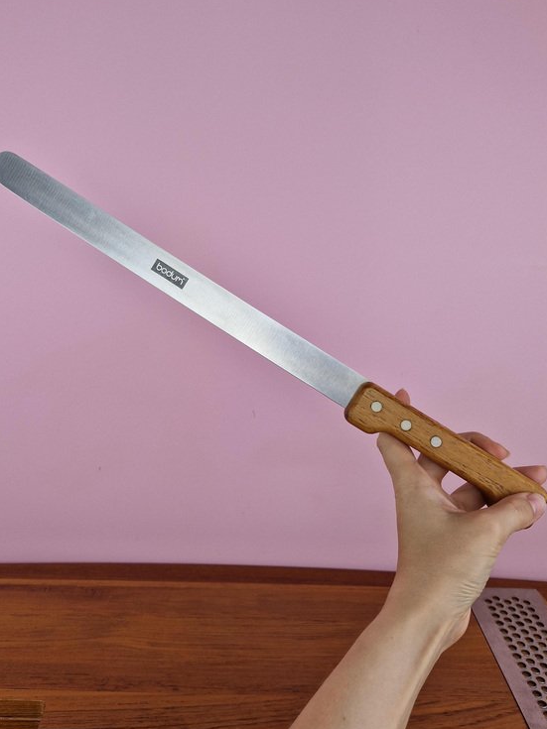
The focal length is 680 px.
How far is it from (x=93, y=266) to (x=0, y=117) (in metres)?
0.17

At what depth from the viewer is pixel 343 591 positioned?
742 millimetres

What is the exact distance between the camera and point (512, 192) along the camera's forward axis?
724 millimetres

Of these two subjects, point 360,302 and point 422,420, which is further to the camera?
point 360,302

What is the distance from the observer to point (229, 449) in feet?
2.63

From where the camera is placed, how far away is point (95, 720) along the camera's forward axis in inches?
22.2

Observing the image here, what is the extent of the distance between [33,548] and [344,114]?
0.62 m

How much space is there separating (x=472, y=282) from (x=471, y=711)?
42cm

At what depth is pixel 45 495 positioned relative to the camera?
0.80 m

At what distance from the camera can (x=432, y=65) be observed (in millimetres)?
692

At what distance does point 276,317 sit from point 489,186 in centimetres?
26

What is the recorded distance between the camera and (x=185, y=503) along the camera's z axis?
0.82m

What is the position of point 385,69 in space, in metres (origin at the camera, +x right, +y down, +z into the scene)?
(0.11, -0.30, 0.69)

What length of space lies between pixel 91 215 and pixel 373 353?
35 cm

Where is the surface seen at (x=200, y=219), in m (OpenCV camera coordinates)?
(-0.08, -0.15, 0.72)

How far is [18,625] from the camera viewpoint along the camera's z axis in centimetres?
66

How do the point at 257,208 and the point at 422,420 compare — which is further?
the point at 257,208

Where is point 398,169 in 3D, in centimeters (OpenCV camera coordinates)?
(13, -20, 71)

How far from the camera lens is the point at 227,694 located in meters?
0.60

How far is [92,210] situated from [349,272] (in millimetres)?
298

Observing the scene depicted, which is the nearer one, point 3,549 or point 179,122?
point 179,122
